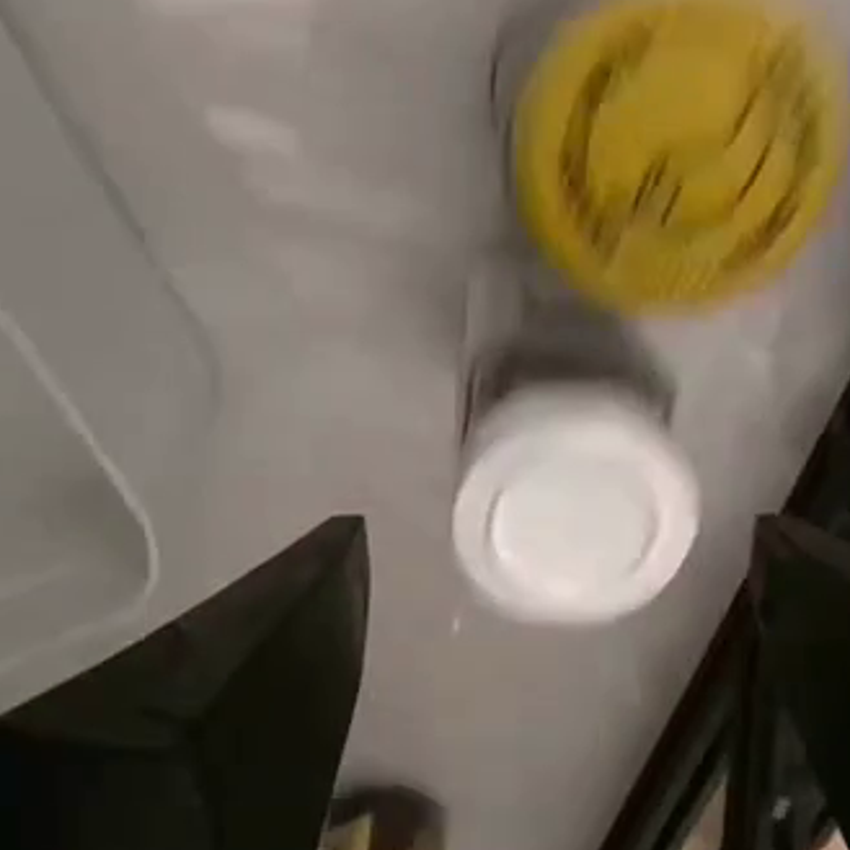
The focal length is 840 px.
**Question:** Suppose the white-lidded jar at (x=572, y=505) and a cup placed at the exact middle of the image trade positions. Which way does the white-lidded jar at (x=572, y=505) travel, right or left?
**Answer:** Left

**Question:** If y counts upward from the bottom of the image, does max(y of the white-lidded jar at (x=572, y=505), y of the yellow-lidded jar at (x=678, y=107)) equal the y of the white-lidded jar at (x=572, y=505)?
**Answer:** No

